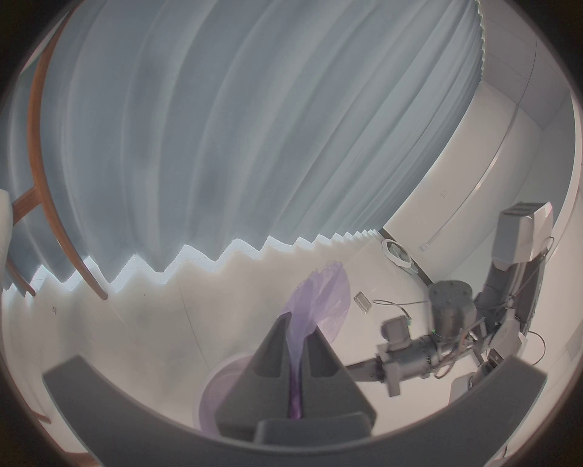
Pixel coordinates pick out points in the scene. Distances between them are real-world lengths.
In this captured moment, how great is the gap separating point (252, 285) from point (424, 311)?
1.547 meters

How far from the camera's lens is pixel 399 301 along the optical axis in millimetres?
1027

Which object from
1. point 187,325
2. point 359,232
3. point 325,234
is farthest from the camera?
point 359,232

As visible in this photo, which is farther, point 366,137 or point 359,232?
point 359,232

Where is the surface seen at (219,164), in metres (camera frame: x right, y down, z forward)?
(-0.185, -0.181, 0.364)

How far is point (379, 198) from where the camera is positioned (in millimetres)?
1095

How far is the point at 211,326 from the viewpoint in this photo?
42.6cm

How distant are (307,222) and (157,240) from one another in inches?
25.95

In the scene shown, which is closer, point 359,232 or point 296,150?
point 296,150

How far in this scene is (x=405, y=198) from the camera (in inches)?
61.13

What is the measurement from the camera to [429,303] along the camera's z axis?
1250mm

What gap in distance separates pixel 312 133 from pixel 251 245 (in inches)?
21.00

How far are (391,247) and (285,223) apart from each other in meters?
1.512

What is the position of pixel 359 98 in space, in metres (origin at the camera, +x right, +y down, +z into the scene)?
(0.225, -0.449, 0.394)

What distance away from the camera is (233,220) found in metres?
0.525

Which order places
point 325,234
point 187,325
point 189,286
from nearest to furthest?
point 187,325 → point 189,286 → point 325,234

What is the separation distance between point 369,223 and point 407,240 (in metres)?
0.781

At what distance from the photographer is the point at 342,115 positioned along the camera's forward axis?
0.406 metres

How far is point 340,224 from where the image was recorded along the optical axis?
3.524 feet

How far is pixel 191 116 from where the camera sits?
0.812 ft

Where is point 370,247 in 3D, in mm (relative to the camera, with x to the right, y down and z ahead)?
(784, 133, 1465)

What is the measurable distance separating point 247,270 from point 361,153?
71.9 centimetres

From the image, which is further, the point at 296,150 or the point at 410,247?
the point at 410,247
